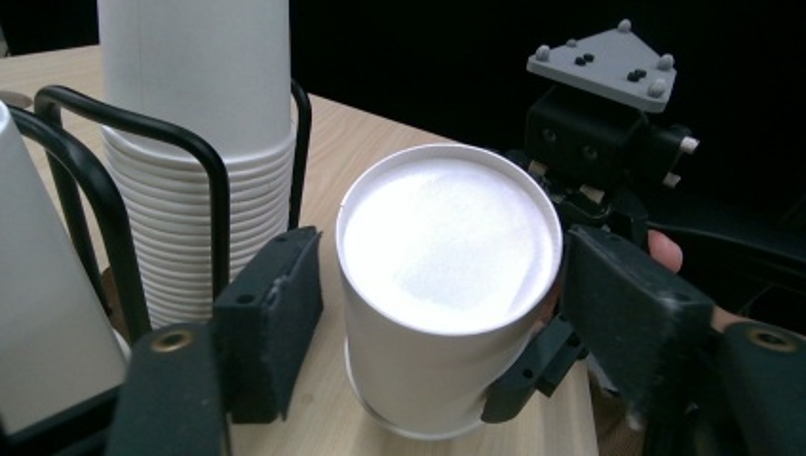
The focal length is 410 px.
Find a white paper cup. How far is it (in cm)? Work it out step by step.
Location: (449, 242)
Edge pixels: (346, 291), (546, 291)
Size in the image = 546 - 346 = 200 px
Physical size ~ 4.5 cm
Distance = focal length * physical size / size in the image = 410 * 4.5 / 200 = 9.2 cm
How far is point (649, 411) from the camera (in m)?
0.069
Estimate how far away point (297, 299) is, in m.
0.082
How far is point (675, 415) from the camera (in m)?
0.068
